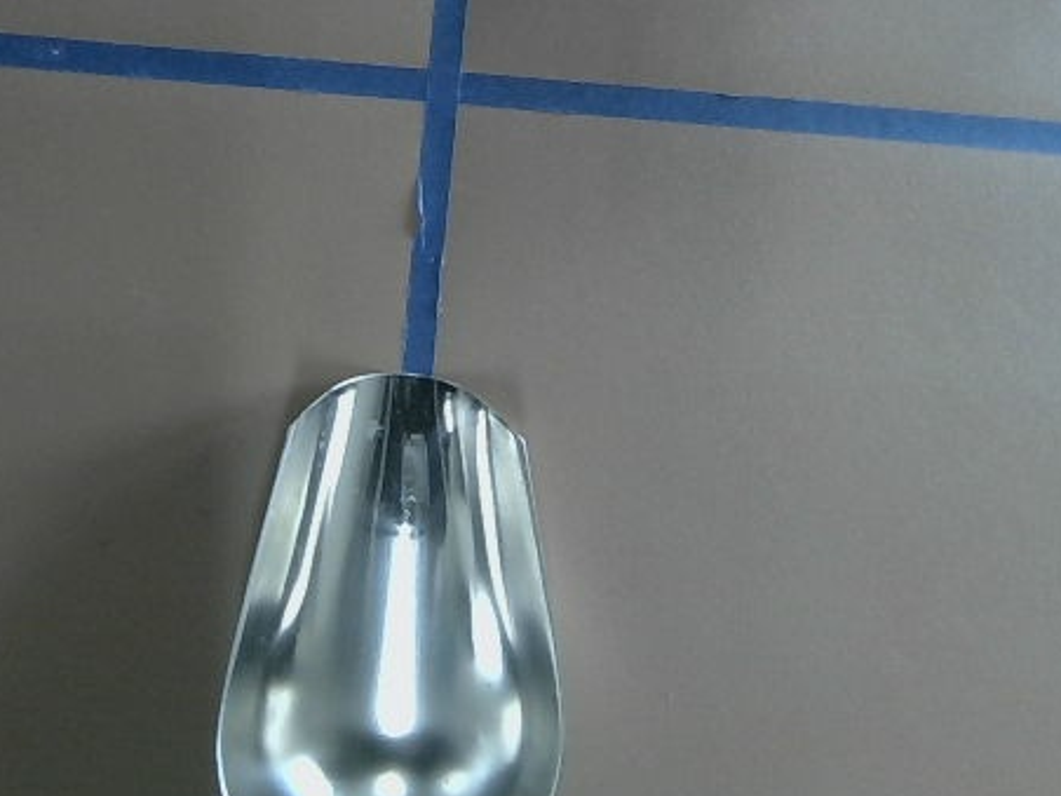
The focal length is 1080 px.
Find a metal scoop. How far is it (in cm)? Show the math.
Pixel: (393, 665)
Edge pixels: (245, 598), (543, 598)
Apparent size = 543 - 245 = 298 px
Actual size ≈ 8.8 cm
Depth = focal length × actual size / apparent size = 1080 × 8.8 / 298 = 31.9 cm
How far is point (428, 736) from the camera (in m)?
0.319
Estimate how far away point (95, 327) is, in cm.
33.7
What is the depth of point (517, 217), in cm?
33.7
